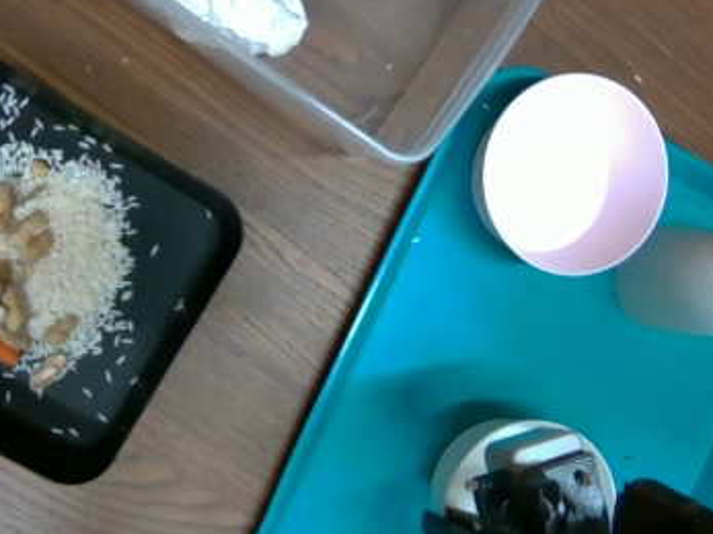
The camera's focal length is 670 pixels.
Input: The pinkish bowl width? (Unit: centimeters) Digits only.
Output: 11.6
